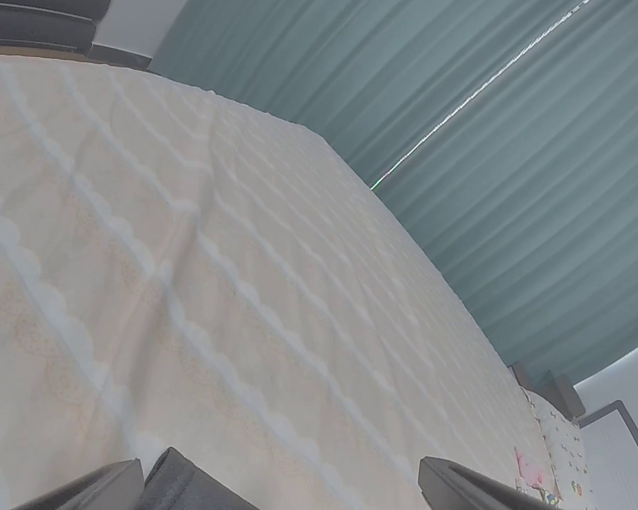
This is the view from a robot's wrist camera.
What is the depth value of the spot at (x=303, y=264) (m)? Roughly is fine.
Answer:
0.37
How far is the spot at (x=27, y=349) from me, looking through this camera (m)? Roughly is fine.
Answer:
0.10
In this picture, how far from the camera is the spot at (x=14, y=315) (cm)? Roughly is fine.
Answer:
11
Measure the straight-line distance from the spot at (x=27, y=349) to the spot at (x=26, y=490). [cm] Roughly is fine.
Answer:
7
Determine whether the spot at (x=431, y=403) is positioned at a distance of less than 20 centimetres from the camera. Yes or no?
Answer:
No
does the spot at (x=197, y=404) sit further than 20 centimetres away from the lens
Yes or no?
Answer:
No
